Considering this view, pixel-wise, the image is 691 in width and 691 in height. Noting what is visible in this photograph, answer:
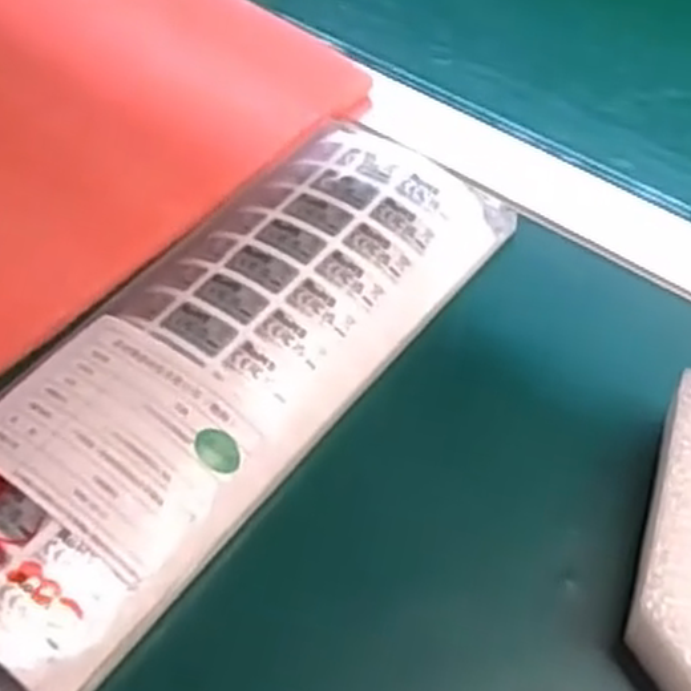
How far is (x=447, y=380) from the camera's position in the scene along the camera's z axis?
43.6cm

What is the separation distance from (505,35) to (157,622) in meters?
0.367

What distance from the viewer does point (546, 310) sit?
452 millimetres

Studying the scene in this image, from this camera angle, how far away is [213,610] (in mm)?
390

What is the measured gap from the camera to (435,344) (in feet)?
1.460

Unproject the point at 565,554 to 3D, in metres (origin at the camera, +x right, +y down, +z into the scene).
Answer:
(0.082, 0.076, 0.398)

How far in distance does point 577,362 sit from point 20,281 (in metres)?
0.253

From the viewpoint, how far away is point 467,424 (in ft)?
1.396

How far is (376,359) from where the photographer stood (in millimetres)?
437

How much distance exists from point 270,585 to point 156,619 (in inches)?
1.59

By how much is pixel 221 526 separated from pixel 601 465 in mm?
147

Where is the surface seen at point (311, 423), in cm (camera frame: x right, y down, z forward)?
(-1.3, 2.9, 42.0)

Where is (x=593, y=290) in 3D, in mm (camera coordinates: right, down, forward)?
(110, -25, 457)

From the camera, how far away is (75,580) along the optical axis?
1.239ft

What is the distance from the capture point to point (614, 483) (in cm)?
41.1

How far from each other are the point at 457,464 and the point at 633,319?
10.3 centimetres

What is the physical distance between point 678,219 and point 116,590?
0.295 meters

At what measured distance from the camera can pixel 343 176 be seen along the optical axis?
474 millimetres
